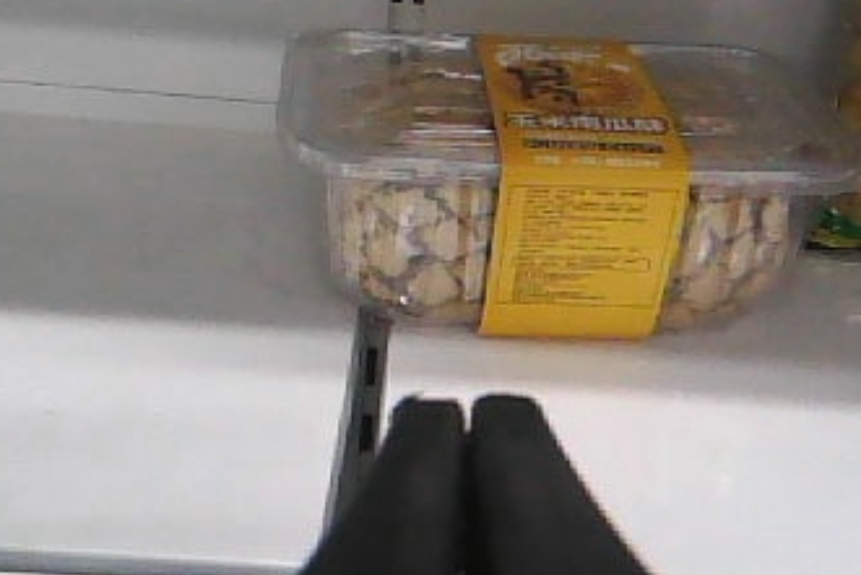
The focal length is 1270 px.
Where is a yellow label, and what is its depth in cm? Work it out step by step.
Position in the image: (596, 170)
Opposite edges: (500, 187), (688, 187)
Span in pixels = 688 - 500 = 188 px
Physical span: about 7.3 cm
Distance from the camera = focal length * physical span / span in pixels = 1270 * 7.3 / 188 = 49.3 cm
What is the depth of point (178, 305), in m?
0.546
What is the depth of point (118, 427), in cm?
46.7
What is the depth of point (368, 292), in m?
0.533
